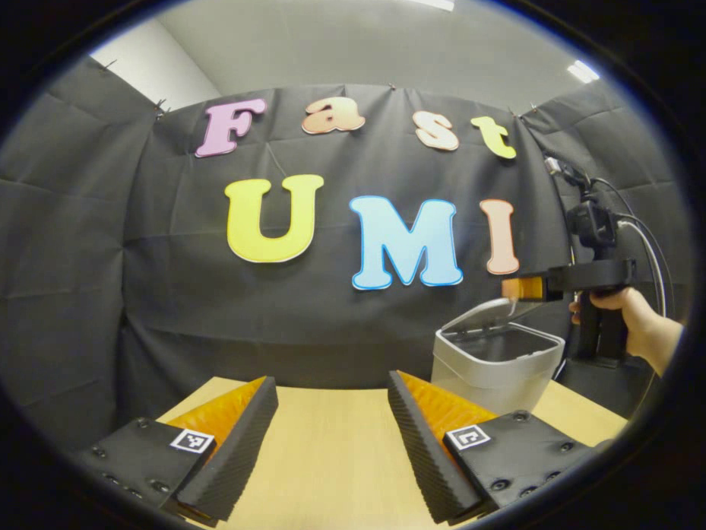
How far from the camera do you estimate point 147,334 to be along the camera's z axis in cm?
64.0

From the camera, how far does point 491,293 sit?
2.372 feet

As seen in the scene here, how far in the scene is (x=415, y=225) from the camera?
73.5 centimetres

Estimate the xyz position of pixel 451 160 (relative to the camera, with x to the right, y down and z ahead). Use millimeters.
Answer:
(376, -434, 773)

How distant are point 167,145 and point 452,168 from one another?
46.17 inches

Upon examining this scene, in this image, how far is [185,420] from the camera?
6.8cm

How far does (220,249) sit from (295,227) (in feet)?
0.845

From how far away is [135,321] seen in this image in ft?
2.078

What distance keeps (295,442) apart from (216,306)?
0.526 meters

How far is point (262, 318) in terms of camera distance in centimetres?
68.8

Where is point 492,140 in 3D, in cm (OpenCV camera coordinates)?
(59.0, -57.3, 74.8)

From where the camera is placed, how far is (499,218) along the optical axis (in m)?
0.734

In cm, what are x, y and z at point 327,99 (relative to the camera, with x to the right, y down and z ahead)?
(-7.5, -77.1, 77.3)

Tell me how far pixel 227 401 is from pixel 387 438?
1.757 ft

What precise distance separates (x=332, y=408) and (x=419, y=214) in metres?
0.710

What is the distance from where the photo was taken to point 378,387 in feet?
2.333

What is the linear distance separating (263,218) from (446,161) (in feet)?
2.251

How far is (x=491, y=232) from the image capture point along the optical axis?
0.731 m
